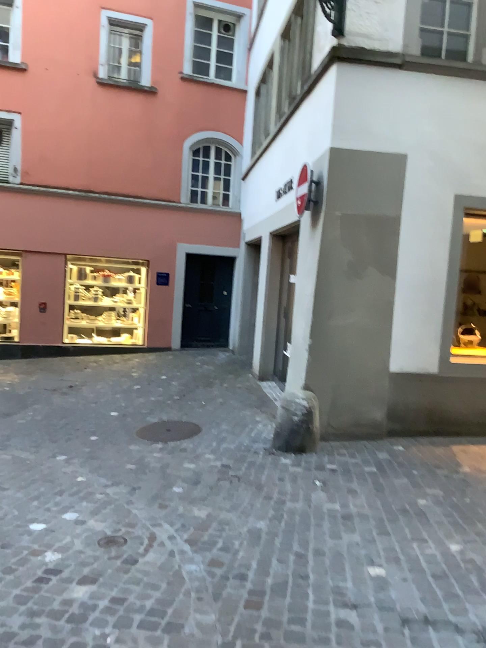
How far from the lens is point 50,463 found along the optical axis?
14.7ft

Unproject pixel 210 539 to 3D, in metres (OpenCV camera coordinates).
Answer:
(-0.19, 1.30, 3.17)

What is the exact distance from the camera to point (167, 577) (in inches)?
107

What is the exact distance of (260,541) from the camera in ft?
10.4

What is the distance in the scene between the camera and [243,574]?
279 centimetres

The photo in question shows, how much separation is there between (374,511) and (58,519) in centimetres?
205

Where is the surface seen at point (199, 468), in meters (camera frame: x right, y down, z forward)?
(-0.35, 1.24, 4.44)

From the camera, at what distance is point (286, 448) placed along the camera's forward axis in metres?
4.91

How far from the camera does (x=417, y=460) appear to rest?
4.75 m

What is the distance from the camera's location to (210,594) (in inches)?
102

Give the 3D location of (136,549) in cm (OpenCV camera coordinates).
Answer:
(-58, 129, 300)

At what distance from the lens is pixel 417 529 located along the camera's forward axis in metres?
3.36

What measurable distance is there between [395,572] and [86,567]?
5.26ft

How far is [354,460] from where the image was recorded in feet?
15.5
